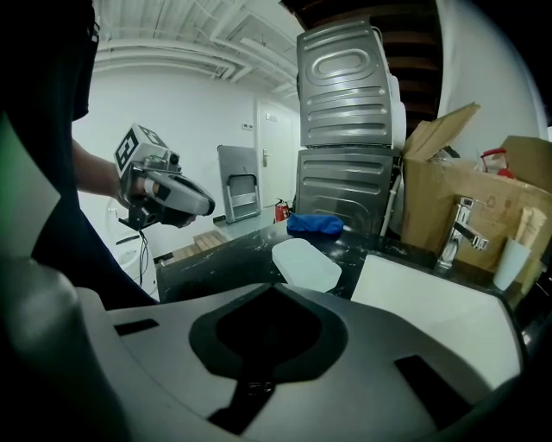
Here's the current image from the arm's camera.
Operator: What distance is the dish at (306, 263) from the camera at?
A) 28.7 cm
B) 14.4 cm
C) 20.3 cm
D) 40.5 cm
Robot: C
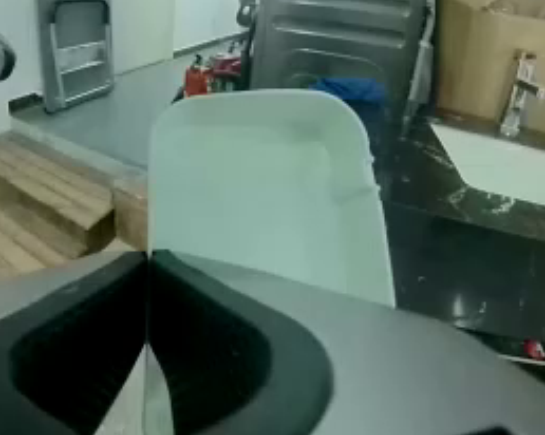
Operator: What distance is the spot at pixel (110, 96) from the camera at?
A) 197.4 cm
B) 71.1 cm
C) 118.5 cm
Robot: A
